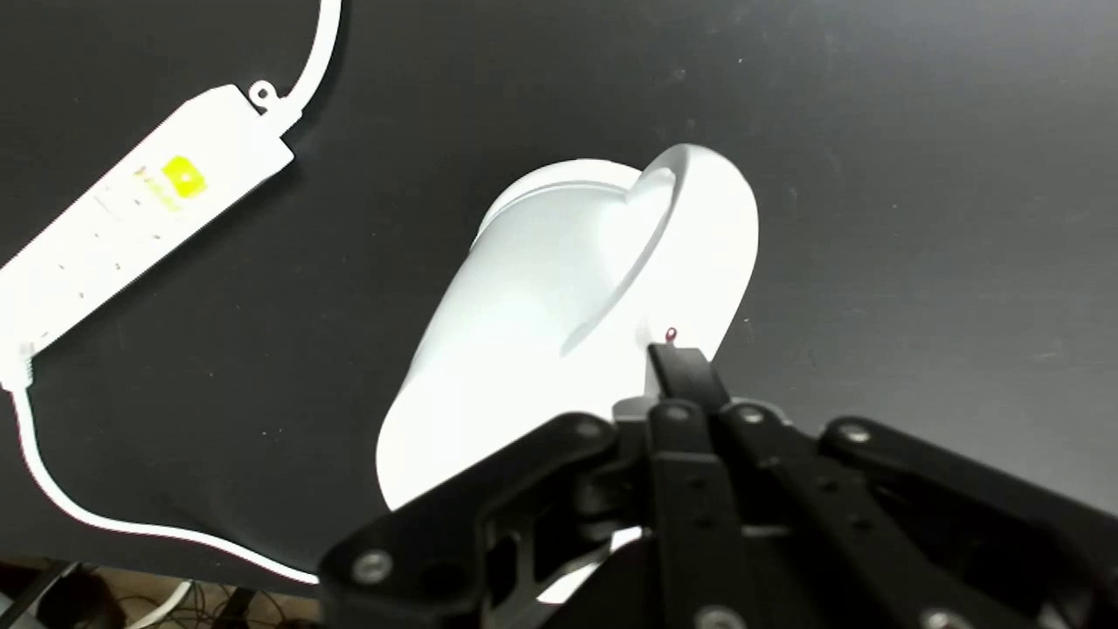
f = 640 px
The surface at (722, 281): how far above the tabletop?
16.3cm.
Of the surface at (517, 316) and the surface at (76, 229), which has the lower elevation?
The surface at (76, 229).
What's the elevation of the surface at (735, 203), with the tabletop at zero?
13.6cm.
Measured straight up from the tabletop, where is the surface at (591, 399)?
18.7cm.
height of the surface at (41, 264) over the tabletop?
2.2cm.
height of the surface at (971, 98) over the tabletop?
0.0cm.
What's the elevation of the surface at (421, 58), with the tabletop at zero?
0.0cm.
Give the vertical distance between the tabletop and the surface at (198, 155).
2.9cm.
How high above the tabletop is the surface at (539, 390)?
18.5cm.
